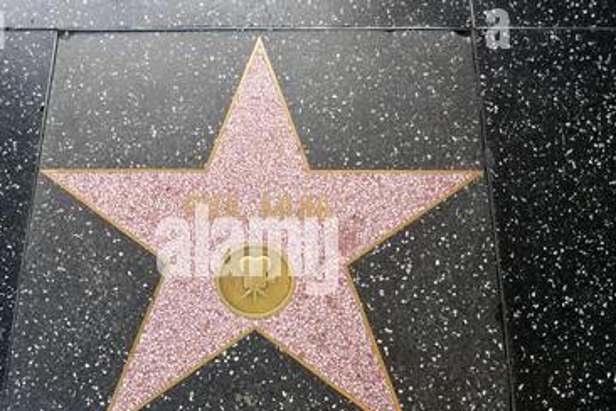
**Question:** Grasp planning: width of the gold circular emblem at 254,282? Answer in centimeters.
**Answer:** approximately 14.3 centimeters

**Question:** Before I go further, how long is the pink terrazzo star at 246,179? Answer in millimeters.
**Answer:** approximately 794 millimeters

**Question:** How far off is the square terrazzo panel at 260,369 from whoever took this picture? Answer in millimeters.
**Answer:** approximately 1614 millimeters

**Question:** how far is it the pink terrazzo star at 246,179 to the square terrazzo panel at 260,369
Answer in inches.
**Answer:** approximately 14.2 inches

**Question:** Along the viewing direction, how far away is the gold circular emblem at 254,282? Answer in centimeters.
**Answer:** approximately 163.9 centimeters

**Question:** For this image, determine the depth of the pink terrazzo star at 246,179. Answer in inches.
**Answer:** approximately 66.3 inches

